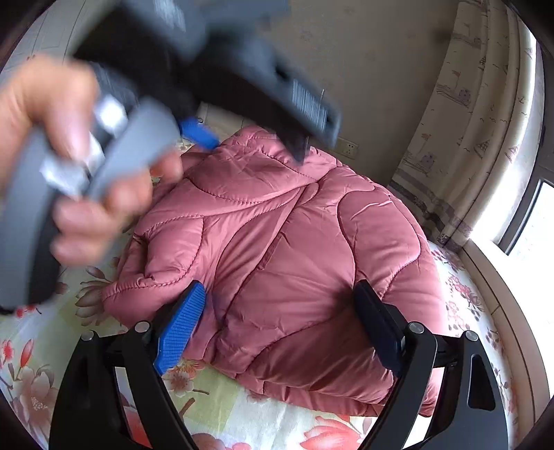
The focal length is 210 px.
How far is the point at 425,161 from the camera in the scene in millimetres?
691

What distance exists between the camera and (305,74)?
2.927 feet

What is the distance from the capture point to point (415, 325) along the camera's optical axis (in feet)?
0.220

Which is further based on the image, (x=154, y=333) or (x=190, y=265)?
(x=190, y=265)

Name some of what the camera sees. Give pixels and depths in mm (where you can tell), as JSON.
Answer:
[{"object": "pink quilted puffer jacket", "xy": [284, 249], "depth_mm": 128}, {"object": "window sill", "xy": [501, 294]}, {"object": "floral bedspread", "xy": [221, 412]}]

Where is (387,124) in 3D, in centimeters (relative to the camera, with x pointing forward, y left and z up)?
(91.2, -56.9, 54.2)

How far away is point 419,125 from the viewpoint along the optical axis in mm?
704

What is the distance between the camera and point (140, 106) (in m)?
0.063

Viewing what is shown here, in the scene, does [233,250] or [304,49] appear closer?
[233,250]

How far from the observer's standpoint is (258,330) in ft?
0.343

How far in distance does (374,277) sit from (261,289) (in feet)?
0.226

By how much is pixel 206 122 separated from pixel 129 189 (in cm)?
123.4

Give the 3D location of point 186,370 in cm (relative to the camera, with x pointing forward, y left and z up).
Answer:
(11.8, 6.6, -10.2)

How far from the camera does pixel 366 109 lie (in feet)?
2.972

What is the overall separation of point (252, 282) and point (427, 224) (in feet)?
2.441

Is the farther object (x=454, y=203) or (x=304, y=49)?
(x=304, y=49)

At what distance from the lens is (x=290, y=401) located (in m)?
0.110

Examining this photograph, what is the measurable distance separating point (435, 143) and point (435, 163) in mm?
89
